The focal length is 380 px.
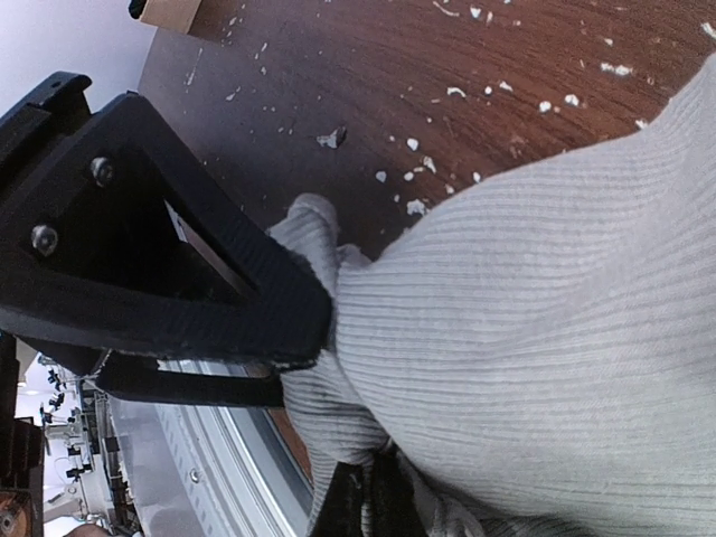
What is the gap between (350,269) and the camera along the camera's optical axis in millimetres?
90

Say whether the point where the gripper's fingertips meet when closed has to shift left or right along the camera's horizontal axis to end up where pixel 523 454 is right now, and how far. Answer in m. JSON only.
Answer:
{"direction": "right", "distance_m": 0.030}

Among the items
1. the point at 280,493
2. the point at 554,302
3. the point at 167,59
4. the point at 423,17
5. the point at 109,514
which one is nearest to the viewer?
the point at 554,302

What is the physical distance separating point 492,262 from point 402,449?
47 millimetres

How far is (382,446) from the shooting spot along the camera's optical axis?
0.084 m

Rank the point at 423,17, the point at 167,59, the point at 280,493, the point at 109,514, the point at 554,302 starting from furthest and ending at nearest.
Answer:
the point at 109,514 → the point at 167,59 → the point at 280,493 → the point at 423,17 → the point at 554,302

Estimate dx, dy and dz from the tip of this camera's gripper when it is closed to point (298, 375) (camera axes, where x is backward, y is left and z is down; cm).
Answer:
(-0.6, 1.9, -2.5)

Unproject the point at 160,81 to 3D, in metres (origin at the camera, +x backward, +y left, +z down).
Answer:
(-0.351, 0.227, -0.207)

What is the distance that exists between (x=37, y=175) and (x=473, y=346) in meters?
0.100

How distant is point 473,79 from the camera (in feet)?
0.273

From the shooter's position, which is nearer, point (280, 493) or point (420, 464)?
point (420, 464)

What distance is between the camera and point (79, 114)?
0.082 metres

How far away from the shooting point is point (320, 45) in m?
0.130

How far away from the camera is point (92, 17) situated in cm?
39.2

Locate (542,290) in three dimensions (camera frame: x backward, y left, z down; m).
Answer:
(-0.066, -0.034, 0.005)

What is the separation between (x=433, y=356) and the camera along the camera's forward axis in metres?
0.074

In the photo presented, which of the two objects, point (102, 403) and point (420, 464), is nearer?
point (420, 464)

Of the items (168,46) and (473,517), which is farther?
(168,46)

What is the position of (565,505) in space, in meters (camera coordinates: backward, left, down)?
(-0.062, -0.043, 0.051)

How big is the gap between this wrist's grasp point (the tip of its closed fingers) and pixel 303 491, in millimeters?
83

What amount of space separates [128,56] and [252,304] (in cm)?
63.6

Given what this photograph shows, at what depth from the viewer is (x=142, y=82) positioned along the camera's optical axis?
46.1 centimetres

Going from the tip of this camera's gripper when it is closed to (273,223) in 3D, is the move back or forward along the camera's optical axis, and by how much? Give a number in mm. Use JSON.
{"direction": "forward", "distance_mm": 53}

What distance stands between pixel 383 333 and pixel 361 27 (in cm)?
10.2

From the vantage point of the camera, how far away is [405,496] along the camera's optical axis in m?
0.069

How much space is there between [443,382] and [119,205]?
86 mm

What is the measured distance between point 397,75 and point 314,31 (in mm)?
59
